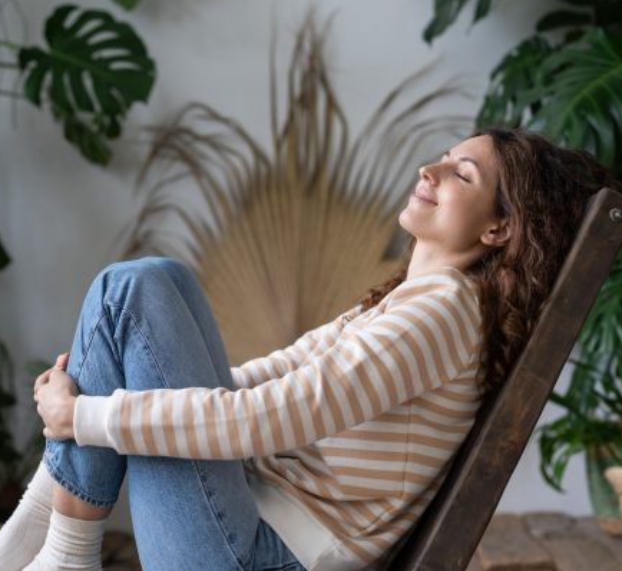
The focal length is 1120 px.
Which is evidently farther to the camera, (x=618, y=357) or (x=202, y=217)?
(x=202, y=217)

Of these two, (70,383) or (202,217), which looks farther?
(202,217)

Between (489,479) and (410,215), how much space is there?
16.3 inches

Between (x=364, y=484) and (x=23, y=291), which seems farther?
(x=23, y=291)

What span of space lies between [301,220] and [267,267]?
0.18 m

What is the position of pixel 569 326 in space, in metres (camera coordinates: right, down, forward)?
(0.29, 0.05, 1.26)

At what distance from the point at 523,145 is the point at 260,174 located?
199cm

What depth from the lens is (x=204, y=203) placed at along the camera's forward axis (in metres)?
3.47

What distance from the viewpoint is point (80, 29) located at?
3.20 meters

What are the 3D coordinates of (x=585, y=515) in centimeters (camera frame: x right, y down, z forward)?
(84, 71, 341)

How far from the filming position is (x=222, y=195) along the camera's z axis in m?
3.44

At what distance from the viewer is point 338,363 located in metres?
1.25

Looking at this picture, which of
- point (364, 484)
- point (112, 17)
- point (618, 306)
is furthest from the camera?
point (112, 17)

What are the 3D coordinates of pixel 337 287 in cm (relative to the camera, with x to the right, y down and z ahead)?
(8, 1, 333)

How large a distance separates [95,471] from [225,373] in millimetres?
269

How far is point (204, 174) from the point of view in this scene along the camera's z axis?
345 centimetres

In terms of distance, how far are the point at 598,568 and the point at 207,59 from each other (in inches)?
74.4

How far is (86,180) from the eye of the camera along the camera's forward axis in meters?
3.48

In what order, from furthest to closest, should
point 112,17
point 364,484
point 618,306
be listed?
point 112,17 > point 618,306 > point 364,484

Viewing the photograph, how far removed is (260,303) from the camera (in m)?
3.36

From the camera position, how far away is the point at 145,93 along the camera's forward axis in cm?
308

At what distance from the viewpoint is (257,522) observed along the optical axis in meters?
1.33

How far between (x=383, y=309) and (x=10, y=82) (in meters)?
2.37
